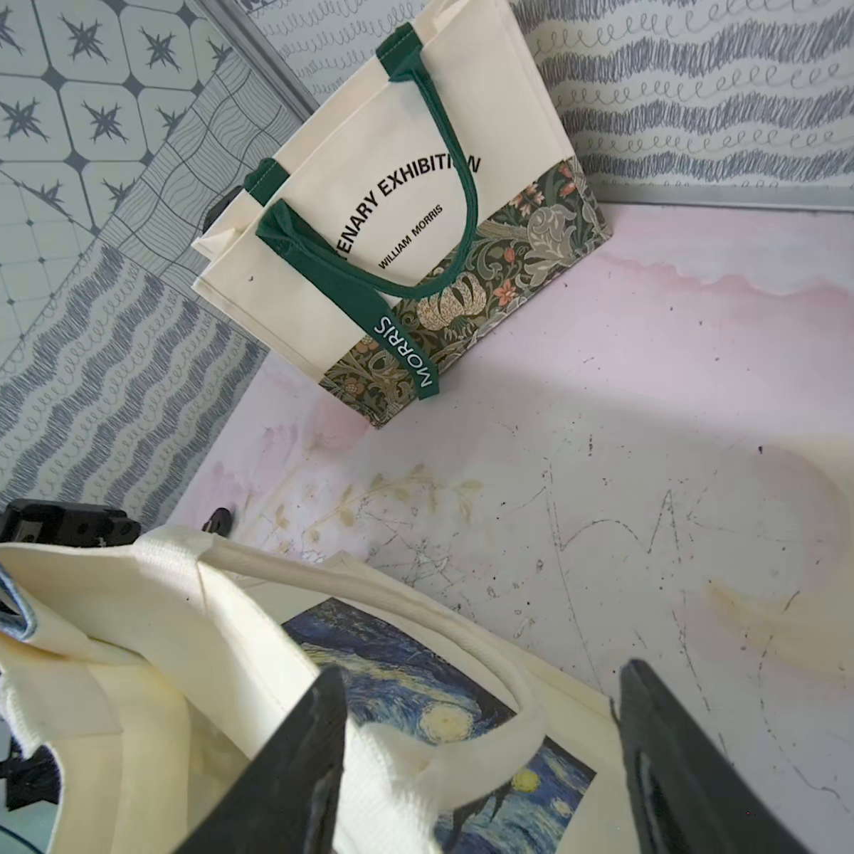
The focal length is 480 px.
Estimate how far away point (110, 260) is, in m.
0.64
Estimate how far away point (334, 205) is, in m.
0.43
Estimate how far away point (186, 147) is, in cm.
66.6
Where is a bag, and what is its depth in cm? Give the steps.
Position in the image: (424, 197)
Endpoints: (268, 345), (546, 94)
Apparent size = √((546 − 268)² + (345 − 94)²) = 375 px
Real size ≈ 33.5 cm
Distance from the camera = focal length × real size / apparent size = 480 × 33.5 / 375 = 42.9 cm
